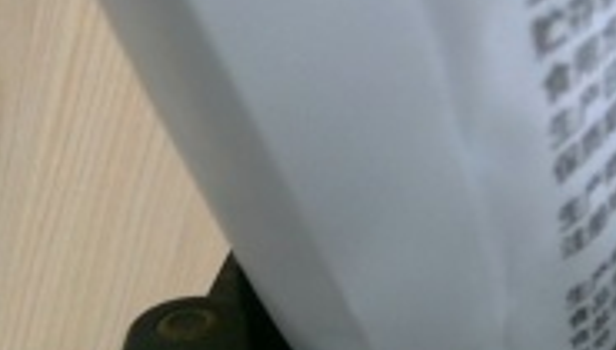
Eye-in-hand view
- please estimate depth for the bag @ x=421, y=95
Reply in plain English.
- The bag @ x=421, y=95 has a depth from the camera of 5.1 centimeters.
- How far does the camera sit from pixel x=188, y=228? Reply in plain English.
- As far as I can tell, pixel x=188, y=228 is 39.6 centimeters from the camera.
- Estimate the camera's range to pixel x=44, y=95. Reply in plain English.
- The camera is separated from pixel x=44, y=95 by 25.2 centimeters.
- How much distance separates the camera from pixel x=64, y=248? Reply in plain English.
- Measured from the camera, pixel x=64, y=248 is 29.8 centimeters away.
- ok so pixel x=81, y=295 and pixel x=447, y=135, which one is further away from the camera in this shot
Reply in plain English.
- Between pixel x=81, y=295 and pixel x=447, y=135, the one lying at greater depth is pixel x=81, y=295.
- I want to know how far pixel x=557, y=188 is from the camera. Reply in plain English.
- Seen from the camera, pixel x=557, y=188 lies at a depth of 5.8 centimeters.
